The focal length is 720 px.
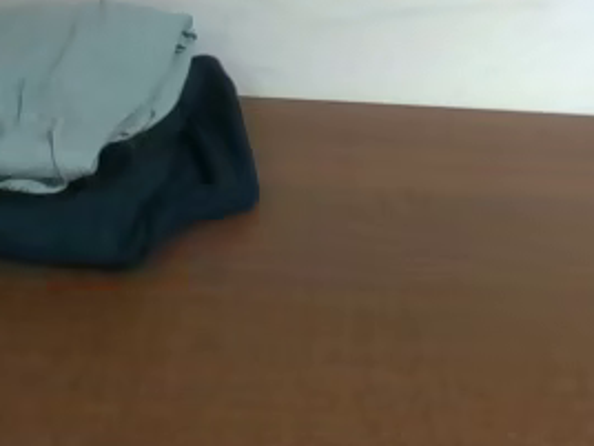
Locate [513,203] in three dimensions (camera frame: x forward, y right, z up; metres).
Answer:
(0.487, 0.149, 0.014)

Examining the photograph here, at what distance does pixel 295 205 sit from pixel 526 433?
215 millimetres

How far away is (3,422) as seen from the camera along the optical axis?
12.49 inches

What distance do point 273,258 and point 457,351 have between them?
122 millimetres

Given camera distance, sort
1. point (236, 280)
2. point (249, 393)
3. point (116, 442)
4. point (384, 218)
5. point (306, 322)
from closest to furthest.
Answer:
point (116, 442), point (249, 393), point (306, 322), point (236, 280), point (384, 218)

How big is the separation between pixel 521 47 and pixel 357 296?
31.0 centimetres

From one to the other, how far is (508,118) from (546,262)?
0.214 m

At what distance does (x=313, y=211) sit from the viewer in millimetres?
471

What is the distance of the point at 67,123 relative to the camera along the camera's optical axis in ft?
1.361

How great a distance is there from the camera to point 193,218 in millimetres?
443

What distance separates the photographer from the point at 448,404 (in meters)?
0.332

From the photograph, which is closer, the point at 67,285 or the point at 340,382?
the point at 340,382

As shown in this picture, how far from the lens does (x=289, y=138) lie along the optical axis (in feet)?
1.836

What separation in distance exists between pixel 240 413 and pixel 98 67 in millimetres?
245

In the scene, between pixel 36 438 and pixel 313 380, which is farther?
pixel 313 380

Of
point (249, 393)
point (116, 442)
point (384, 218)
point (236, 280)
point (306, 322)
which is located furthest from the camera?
point (384, 218)

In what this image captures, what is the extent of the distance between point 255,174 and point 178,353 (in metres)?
0.156

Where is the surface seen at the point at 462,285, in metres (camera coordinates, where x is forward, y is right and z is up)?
(0.408, 0.094, -0.035)

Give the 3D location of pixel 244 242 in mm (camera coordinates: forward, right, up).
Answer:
(438, -31, -12)

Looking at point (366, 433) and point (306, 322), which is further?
point (306, 322)

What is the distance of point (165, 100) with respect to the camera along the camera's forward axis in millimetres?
482

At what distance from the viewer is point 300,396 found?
0.334 meters

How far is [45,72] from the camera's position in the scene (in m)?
0.444
